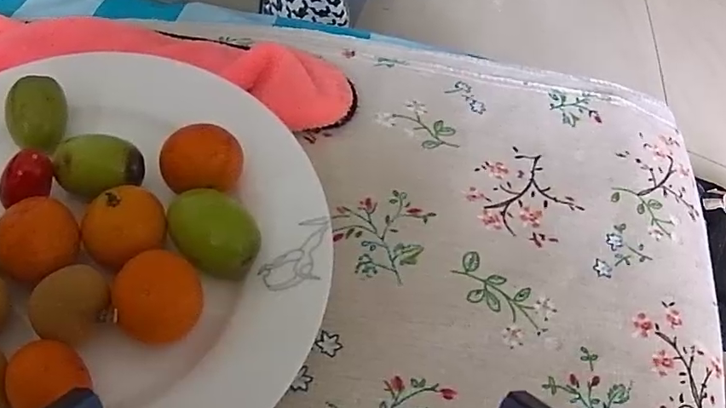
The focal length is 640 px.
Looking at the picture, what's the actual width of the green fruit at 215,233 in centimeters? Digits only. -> 3.6
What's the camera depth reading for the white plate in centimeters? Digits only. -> 19.9
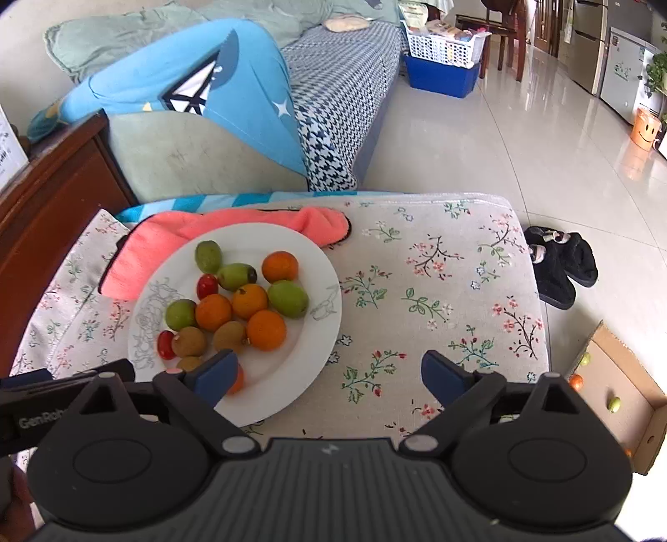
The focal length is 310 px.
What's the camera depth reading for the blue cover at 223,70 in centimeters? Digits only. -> 27.3
